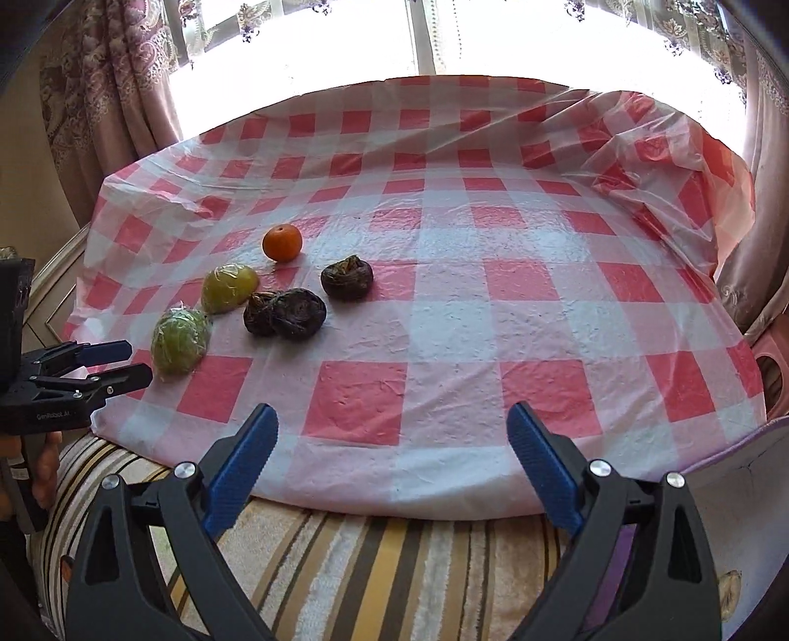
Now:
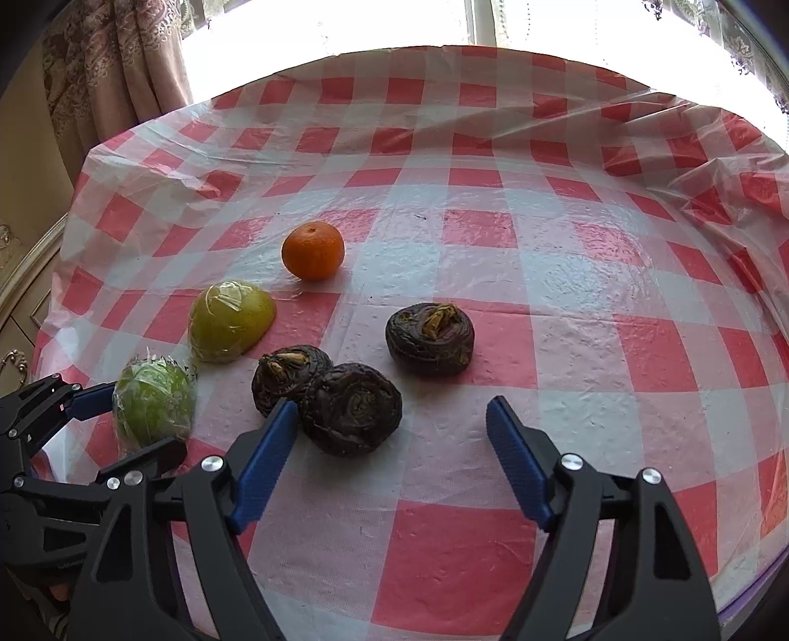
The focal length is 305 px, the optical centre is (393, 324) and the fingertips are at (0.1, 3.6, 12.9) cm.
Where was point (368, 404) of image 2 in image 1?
[305, 308]
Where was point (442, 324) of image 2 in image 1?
[349, 266]
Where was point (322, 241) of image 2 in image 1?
[286, 234]
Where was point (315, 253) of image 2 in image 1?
[282, 241]
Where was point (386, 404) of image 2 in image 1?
[315, 307]
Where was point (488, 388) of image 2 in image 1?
[380, 302]
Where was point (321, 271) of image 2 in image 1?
[287, 254]
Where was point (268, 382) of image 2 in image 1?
[252, 309]
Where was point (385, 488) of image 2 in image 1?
[316, 356]
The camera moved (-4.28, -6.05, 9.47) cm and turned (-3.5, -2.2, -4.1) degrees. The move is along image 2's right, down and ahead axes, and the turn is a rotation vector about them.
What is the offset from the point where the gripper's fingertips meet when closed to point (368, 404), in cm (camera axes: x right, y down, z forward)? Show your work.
Same point in image 1: (305, 308)
Lens distortion: small
Without the rotation = (305, 308) rotated by (3.5, 2.2, 4.1) degrees = (319, 284)
Parallax in y = 284 − 404 = -120 px
Pixels from centre = 284 − 324 = -40 px
Depth = (focal length × move down − pixels from centre × move ahead) ÷ parallax = (305 × (-6.05) − (-40) × 9.47) ÷ (-120) = (-1845.25 − (-378.8)) ÷ (-120) = -1466.45 ÷ (-120) = 12.2 cm
Right of the camera = (x − centre x) × depth ÷ focal length = (368 − 393) × 12.2 ÷ 305 = -1.0 cm
Down from the camera = (y − centre y) × depth ÷ focal length = (404 − 324) × 12.2 ÷ 305 = 3.2 cm
From the fingertips = (right, down, depth) − fingertips = (-1.0, 3.2, 12.2) − (0.1, 3.6, 12.9) = (-1.1, -0.4, -0.7) cm
Between the fingers? yes
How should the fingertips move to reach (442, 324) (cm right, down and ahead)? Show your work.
Same point in image 1: (349, 266)
Lens distortion: small
Without the rotation = (349, 266) rotated by (3.5, 2.2, 4.1) degrees = (365, 244)
Parallax in y = 244 − 324 = -80 px
Pixels from centre = 244 − 324 = -80 px
Depth = (focal length × move down − pixels from centre × move ahead) ÷ parallax = (305 × (-6.05) − (-80) × 9.47) ÷ (-80) = (-1845.25 − (-757.6)) ÷ (-80) = -1087.65 ÷ (-80) = 13.6 cm
Right of the camera = (x − centre x) × depth ÷ focal length = (442 − 393) × 13.6 ÷ 305 = 2.2 cm
Down from the camera = (y − centre y) × depth ÷ focal length = (324 − 324) × 13.6 ÷ 305 = 0.0 cm
From the fingertips = (right, down, depth) − fingertips = (2.2, 0.0, 13.6) − (0.1, 3.6, 12.9) = (2.1, -3.6, 0.7) cm
Between the fingers? no
